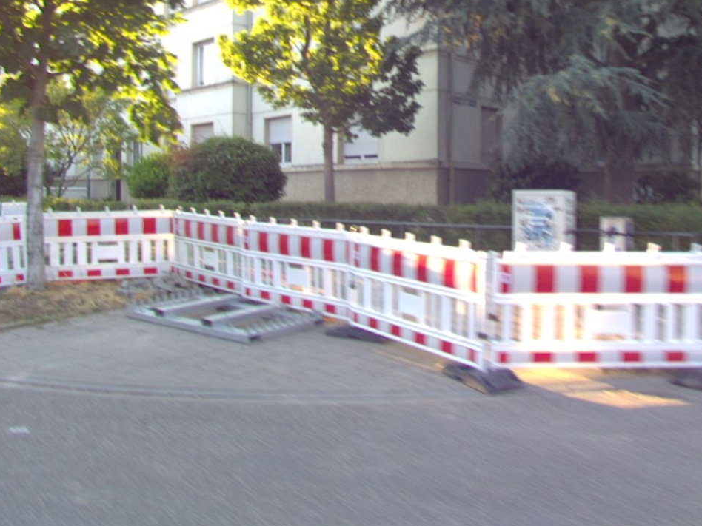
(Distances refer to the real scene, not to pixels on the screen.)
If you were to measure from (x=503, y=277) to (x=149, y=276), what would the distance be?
6711 mm

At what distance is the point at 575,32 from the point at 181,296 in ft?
25.6

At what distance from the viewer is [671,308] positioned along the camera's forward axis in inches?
247

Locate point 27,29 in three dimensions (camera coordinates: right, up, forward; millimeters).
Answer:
(-4411, 3110, 10004)

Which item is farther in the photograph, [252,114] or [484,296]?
[252,114]

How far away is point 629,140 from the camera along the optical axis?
1435 cm

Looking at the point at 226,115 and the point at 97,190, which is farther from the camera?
the point at 97,190

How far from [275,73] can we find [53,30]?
6541mm

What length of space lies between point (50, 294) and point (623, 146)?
1176cm

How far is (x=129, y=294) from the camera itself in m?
10.3

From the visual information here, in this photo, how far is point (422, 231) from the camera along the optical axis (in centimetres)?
1191

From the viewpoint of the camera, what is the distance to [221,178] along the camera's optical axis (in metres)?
18.0

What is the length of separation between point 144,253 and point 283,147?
1345 cm

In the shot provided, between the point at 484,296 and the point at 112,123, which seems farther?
the point at 112,123

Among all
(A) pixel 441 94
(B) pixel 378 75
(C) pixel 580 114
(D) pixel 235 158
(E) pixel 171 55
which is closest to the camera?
(E) pixel 171 55

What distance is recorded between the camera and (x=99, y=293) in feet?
34.5

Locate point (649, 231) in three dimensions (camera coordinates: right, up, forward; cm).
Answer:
(383, 39, 935)

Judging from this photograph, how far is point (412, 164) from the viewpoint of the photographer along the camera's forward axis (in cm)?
2033

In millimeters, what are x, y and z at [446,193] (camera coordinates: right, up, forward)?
(2635, 1858, 20142)

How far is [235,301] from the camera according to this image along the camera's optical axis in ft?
31.3

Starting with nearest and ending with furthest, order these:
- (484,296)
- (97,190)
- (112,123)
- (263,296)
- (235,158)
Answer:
(484,296)
(263,296)
(235,158)
(112,123)
(97,190)

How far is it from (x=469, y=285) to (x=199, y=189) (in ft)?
41.4

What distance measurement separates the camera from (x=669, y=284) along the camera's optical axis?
6.36 meters
